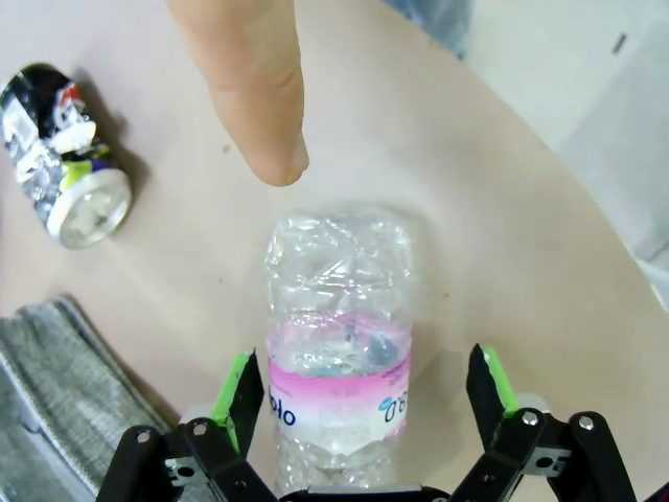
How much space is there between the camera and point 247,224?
166 millimetres

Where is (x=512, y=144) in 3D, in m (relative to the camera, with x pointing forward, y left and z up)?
(0.132, -0.067, 0.044)

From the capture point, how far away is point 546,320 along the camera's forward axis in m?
0.138

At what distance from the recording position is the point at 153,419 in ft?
0.637

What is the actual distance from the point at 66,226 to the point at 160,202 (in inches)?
1.99

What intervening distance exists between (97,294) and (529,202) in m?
0.236

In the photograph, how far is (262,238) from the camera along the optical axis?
0.165m

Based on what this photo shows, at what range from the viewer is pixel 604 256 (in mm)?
128

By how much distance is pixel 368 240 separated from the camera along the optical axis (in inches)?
5.25

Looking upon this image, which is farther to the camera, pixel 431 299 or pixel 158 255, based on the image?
pixel 158 255

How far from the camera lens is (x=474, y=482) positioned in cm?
7.0

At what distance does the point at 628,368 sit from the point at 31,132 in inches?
12.45

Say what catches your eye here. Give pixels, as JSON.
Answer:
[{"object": "bottle", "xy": [340, 335]}]

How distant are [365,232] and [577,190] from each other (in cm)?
8.6

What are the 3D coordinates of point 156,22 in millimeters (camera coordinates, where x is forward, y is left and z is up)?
(163, 100, 130)

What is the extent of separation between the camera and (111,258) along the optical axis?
0.635 ft

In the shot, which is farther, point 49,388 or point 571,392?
point 49,388

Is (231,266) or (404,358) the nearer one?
(404,358)
